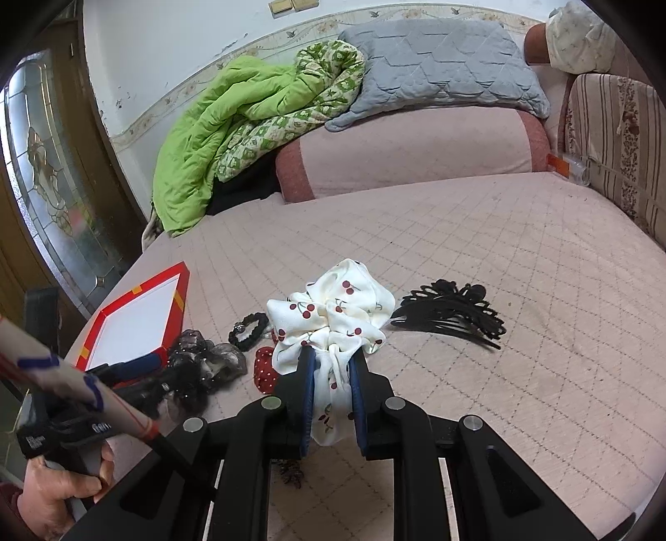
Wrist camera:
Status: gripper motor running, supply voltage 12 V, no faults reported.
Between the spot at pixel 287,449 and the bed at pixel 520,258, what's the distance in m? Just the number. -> 0.35
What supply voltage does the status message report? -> 12 V
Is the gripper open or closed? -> The gripper is partly closed, with its fingers around the white fabric with red cherries.
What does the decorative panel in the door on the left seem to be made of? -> Glass
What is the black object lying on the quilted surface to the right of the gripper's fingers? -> A hair clip
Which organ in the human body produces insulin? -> The pancreas
